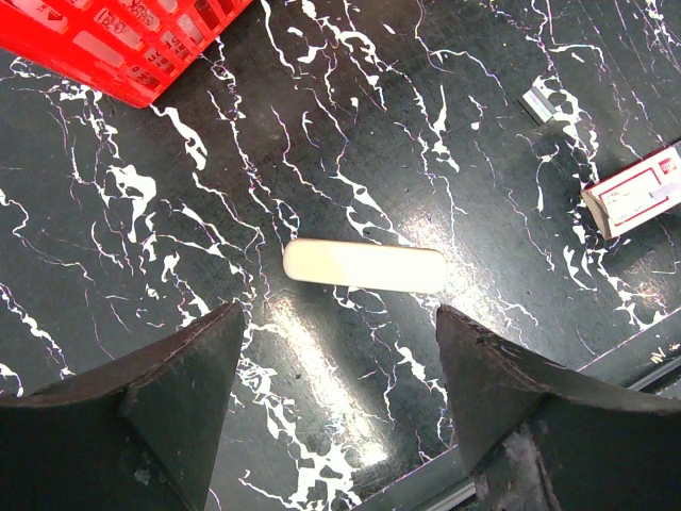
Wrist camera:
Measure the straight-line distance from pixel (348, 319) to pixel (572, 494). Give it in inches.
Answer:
~9.6in
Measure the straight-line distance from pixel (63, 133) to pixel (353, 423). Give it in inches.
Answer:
~12.1in
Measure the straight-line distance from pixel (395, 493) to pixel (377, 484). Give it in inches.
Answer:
~0.6in
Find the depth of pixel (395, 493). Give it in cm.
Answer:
The depth is 31.1cm.
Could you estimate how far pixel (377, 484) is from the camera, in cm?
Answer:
Its depth is about 31.0cm.
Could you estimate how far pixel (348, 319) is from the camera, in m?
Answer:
The depth is 0.308m.
